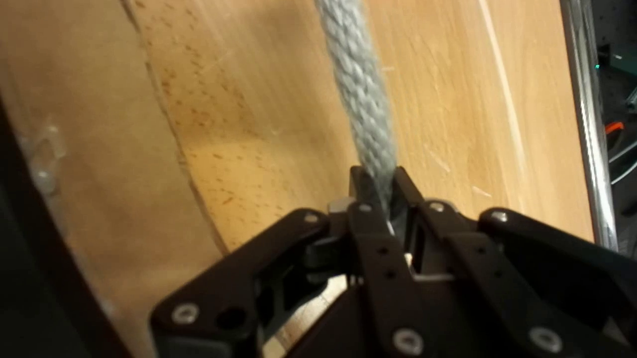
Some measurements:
Operator: What's the distance from my viewpoint to the spot at pixel (423, 71) in centimetres?
Robot: 20.0
Operator: 20 cm — is the spot at pixel (170, 322) closer than that to the camera? (yes/no)
Robot: yes
Operator: I'd like to know the distance between the spot at pixel (603, 163) and the spot at pixel (423, 71). In centimetres, please.
Robot: 18.8
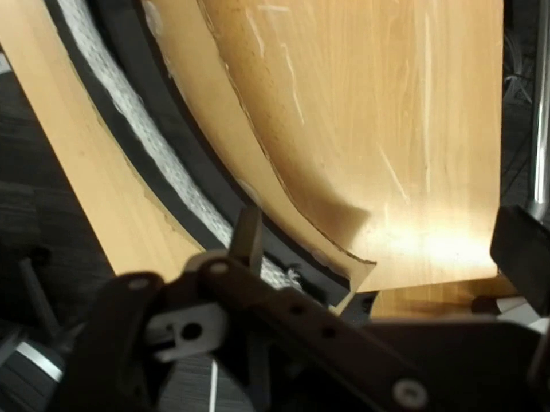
Operator: What's the distance from my viewpoint to the spot at pixel (436, 351) in centimetres?
Robot: 8.6
Operator: 3.5 cm — is the spot at pixel (488, 373) closer than that to the camera? (yes/no)
Robot: no
Operator: I'd like to know the distance between the spot at pixel (66, 38) and the spot at pixel (488, 373). In centimetres, please.
Robot: 36.4
